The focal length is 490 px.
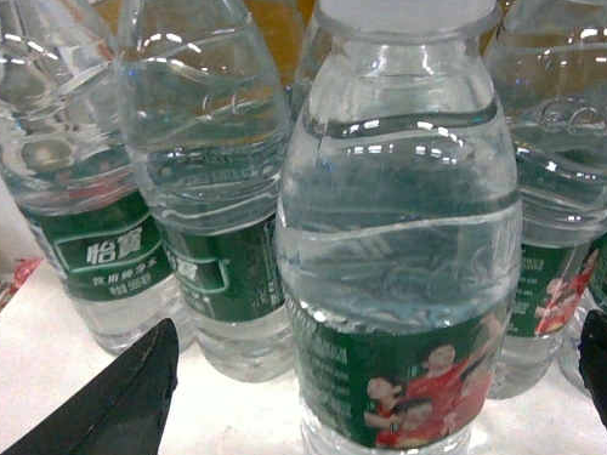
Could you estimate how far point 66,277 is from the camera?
0.227 metres

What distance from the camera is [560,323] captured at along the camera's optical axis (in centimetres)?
19.7

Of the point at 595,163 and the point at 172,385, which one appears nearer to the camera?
the point at 172,385

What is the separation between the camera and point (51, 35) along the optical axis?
0.172 metres

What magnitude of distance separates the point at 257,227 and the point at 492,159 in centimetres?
11.1

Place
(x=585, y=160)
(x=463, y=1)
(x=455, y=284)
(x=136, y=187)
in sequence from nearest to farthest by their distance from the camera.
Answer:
(x=463, y=1), (x=455, y=284), (x=585, y=160), (x=136, y=187)

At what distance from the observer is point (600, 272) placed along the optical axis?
7.95 inches

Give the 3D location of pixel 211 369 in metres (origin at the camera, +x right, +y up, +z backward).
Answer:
(-0.051, -0.080, -0.274)

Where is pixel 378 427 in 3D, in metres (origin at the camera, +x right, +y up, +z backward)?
(0.019, -0.052, -0.124)

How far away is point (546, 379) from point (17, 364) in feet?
0.980

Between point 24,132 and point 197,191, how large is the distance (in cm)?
6.9

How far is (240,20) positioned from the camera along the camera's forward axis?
0.157 metres

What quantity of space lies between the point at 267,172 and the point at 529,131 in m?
0.091

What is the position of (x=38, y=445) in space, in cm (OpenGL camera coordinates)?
(-3.7, -3.1, -6.9)

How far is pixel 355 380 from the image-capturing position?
11.2 cm

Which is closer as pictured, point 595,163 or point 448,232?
point 448,232

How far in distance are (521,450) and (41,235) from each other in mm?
240

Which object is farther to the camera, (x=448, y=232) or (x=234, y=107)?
(x=234, y=107)

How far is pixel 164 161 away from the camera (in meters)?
0.173

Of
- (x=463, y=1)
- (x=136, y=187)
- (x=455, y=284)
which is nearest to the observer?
(x=463, y=1)

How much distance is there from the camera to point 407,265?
96 mm

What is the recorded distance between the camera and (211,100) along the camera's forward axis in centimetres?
16.1

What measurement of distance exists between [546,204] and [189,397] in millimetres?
202
